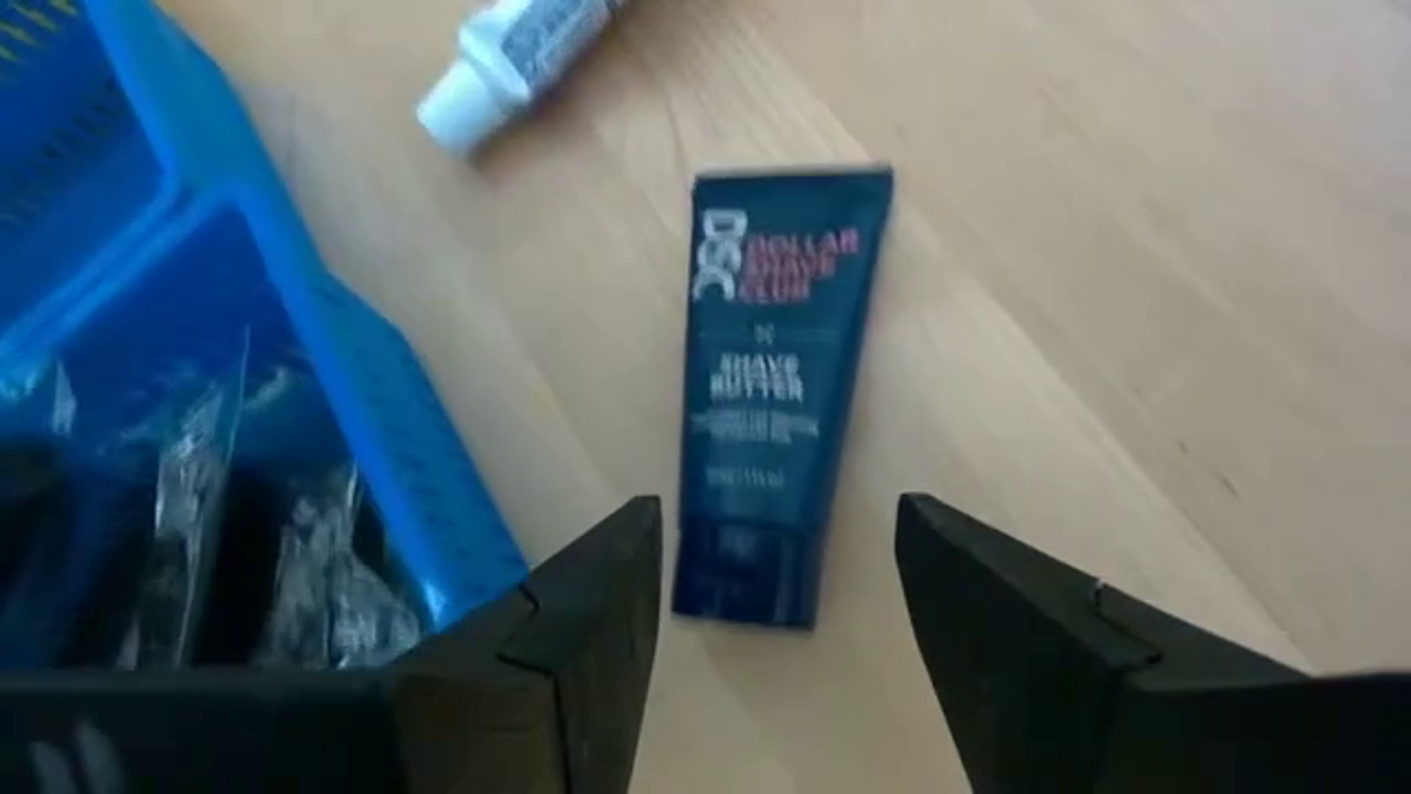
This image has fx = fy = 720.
To give the white tube near <512, 51> more sideways clearance from the dark navy tube near <777, 387>, which way should the white tube near <512, 51> be slid in the image, left or right?
left

Which arrow key, left or right, moves a cursor on this image from the dark navy tube near <777, 387> toward the white tube near <512, 51>?
left

If the image is revealed gradually from the bottom up, which of the white tube near <512, 51> or the dark navy tube near <777, 387> appears last?
the white tube

